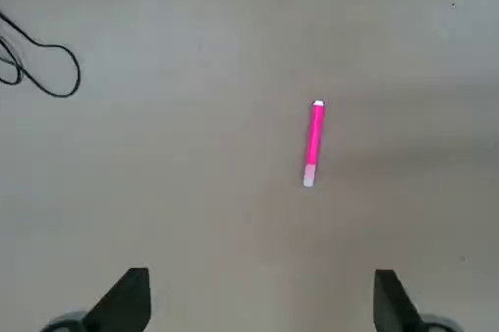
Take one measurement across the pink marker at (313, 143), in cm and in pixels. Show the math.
Physical size: about 13.3 cm
Edges: (308, 187), (319, 100)
Apparent size = sqrt((319 - 308)^2 + (187 - 100)^2) = 88 px
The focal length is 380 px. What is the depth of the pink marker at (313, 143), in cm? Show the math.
Depth = focal length * physical size / apparent size = 380 * 13.3 / 88 = 57.4 cm
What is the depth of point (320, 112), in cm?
56.7
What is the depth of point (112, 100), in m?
0.571
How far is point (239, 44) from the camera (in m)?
0.557
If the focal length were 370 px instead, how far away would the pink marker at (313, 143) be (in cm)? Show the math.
Depth = focal length * physical size / apparent size = 370 * 13.3 / 88 = 55.9 cm
